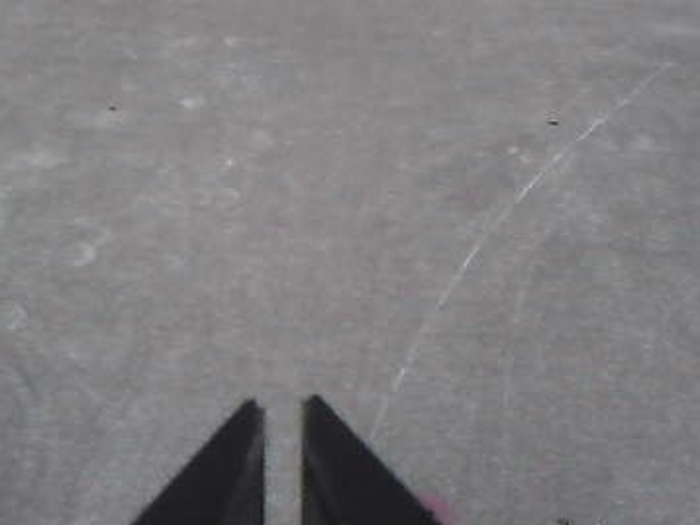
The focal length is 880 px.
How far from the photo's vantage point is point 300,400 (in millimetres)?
290

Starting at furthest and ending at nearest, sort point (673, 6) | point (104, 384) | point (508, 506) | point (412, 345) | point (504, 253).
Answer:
point (673, 6), point (504, 253), point (412, 345), point (104, 384), point (508, 506)

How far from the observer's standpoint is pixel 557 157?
1.430 feet

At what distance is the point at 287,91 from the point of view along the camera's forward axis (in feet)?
1.56

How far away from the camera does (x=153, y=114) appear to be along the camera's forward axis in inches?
17.31

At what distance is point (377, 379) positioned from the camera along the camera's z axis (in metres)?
0.30

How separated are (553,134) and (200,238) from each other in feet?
0.65

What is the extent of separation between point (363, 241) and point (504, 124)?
137mm

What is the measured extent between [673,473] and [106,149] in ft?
0.90

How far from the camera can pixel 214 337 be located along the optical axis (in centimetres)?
30.9

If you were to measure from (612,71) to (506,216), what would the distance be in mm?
186

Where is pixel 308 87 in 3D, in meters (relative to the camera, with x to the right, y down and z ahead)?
(-0.022, -0.096, 0.479)

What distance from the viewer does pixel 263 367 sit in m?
0.30

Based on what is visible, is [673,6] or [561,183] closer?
[561,183]

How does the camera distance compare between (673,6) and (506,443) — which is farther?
(673,6)

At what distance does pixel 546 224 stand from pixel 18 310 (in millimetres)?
219

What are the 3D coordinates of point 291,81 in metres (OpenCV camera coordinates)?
(-0.032, -0.101, 0.485)

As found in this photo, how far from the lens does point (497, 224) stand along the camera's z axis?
15.12 inches

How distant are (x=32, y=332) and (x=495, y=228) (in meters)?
0.19

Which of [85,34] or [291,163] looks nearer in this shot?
[291,163]

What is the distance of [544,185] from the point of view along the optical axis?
414 millimetres

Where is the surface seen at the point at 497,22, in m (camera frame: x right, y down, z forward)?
(0.095, -0.156, 0.577)

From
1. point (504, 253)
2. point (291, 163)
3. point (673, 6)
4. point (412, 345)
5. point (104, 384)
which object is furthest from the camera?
point (673, 6)
